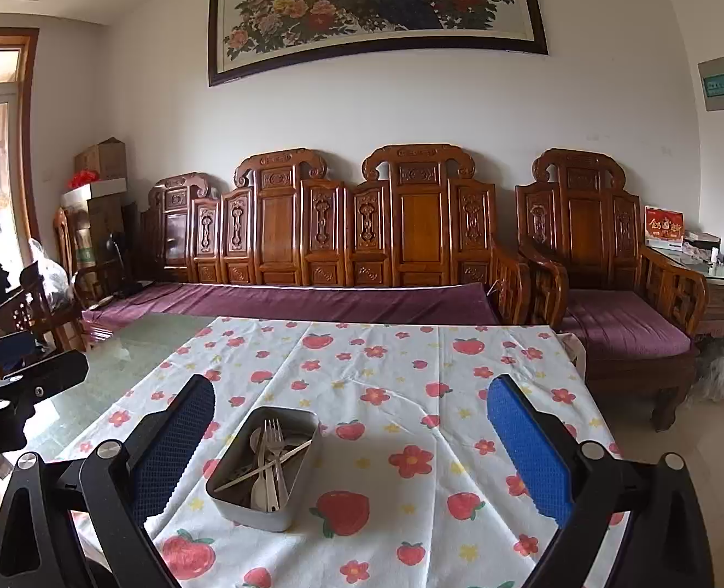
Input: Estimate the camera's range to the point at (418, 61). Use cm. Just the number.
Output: 131.3
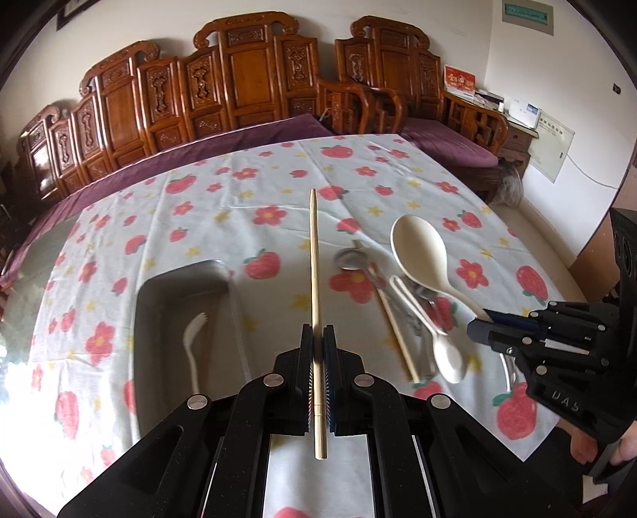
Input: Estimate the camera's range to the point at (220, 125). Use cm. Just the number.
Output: 103.0
